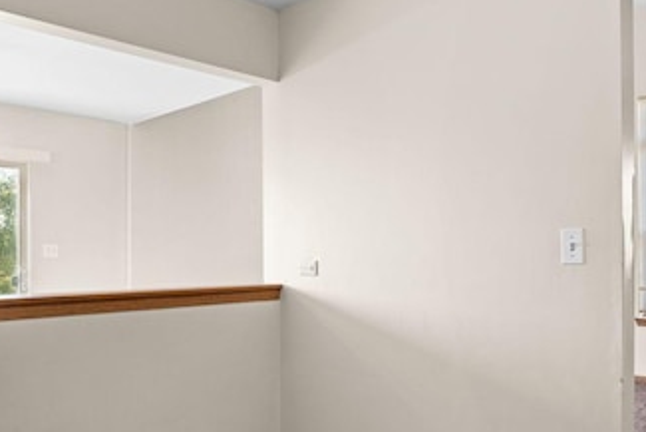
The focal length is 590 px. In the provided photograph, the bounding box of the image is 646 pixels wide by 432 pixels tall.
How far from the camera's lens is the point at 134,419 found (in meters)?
2.54

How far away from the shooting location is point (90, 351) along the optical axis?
2423 millimetres

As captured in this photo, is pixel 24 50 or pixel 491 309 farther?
pixel 24 50

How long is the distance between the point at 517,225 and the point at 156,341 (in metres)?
1.64

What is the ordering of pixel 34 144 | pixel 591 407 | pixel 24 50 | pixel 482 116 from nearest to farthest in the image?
pixel 591 407 → pixel 482 116 → pixel 24 50 → pixel 34 144

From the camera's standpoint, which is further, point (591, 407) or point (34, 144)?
point (34, 144)

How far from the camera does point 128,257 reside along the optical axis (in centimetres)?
596

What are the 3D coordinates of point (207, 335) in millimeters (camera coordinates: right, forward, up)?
(-557, 2823, -585)

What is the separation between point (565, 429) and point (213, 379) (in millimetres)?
1610

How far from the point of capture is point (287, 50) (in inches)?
128

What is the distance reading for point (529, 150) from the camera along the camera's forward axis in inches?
86.8

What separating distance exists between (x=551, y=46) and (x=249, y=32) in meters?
1.61

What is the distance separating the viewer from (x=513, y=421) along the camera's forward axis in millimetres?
2184

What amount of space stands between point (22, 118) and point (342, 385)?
13.5 ft

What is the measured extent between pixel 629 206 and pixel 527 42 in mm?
710

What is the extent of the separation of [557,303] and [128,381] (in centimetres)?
180

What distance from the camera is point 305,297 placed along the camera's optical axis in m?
3.05

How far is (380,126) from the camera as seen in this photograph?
2.73 m

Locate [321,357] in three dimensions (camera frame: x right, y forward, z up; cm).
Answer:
(-1, 294, -72)

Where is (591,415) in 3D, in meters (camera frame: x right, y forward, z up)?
(0.93, 1.98, -0.69)

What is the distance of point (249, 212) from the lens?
4.68 metres

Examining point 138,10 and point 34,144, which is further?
point 34,144

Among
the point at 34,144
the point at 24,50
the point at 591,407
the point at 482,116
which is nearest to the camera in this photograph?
the point at 591,407
